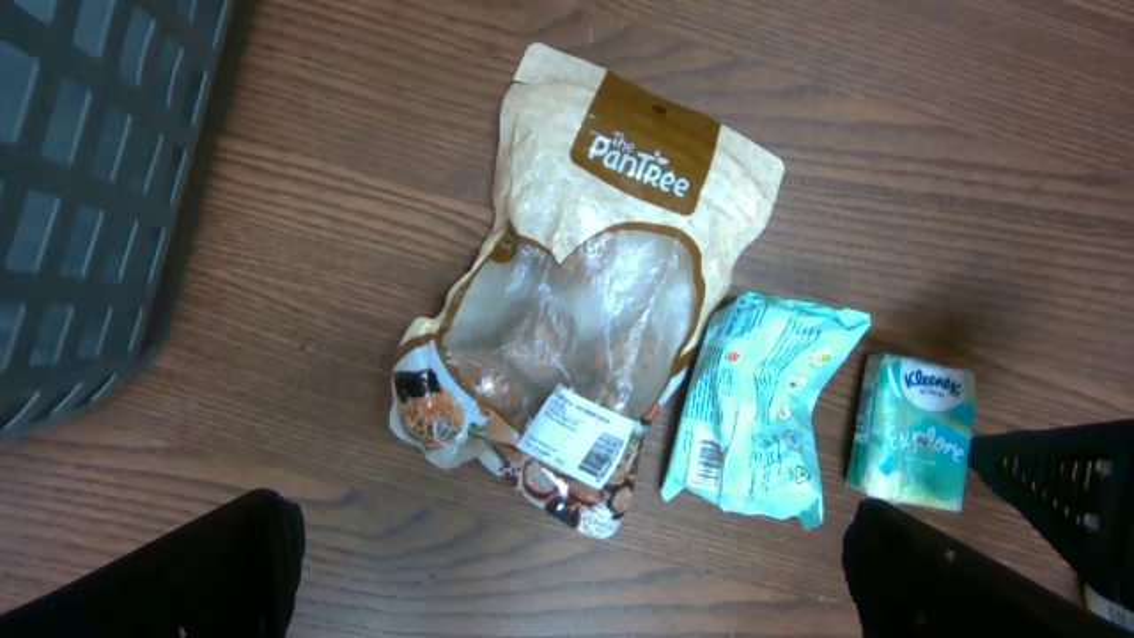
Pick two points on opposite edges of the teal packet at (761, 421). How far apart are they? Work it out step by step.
Actual span ≈ 11.2 cm
Endpoints: (740, 512), (791, 300)
Span in the image = sqrt((791 - 740)^2 + (512 - 300)^2) = 218 px
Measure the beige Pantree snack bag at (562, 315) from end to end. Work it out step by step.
Actual span ≈ 21.2 cm
Endpoints: (491, 471), (663, 99)
Span in the image = sqrt((663 - 491)^2 + (471 - 99)^2) = 410 px
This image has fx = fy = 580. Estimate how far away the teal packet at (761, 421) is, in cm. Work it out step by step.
Depth = focal length * actual span / span in the image = 580 * 11.2 / 218 = 29.8 cm
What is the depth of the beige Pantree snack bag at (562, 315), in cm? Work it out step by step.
Depth = focal length * actual span / span in the image = 580 * 21.2 / 410 = 30.0 cm
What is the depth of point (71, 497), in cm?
28.9
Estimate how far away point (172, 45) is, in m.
0.223
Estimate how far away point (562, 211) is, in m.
0.275
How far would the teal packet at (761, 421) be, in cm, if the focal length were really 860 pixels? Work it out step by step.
Depth = focal length * actual span / span in the image = 860 * 11.2 / 218 = 44.2 cm
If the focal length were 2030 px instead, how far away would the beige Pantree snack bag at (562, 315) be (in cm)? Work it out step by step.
Depth = focal length * actual span / span in the image = 2030 * 21.2 / 410 = 105.0 cm
